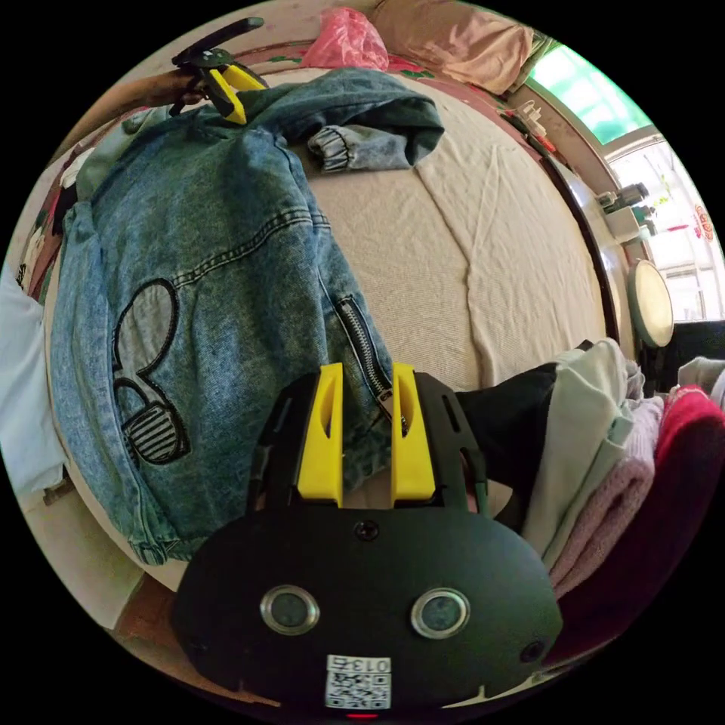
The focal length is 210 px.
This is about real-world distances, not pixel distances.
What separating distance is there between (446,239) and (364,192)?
3.73 inches

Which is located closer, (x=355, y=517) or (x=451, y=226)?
(x=355, y=517)

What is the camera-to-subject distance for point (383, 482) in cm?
16.6

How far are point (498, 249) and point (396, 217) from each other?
131 millimetres

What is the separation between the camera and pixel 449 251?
0.181m

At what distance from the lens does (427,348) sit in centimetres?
17.6

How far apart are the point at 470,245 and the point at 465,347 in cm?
11.4

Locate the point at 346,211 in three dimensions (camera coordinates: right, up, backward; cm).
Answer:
(-1.4, 14.4, -16.2)

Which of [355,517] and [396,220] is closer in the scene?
[355,517]

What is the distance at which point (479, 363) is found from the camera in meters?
0.189

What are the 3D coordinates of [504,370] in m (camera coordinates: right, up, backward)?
(0.150, -0.001, -0.194)

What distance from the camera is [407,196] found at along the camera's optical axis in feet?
0.567

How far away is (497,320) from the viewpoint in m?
0.193

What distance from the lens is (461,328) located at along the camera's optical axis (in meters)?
0.184

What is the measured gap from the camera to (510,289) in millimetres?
199

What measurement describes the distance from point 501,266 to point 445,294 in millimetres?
98

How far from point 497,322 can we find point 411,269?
0.353ft

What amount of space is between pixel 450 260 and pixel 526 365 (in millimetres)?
147

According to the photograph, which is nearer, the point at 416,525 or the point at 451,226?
the point at 416,525

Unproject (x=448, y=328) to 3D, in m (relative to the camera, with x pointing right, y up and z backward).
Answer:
(0.078, 0.037, -0.181)

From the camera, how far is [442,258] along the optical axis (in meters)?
0.180
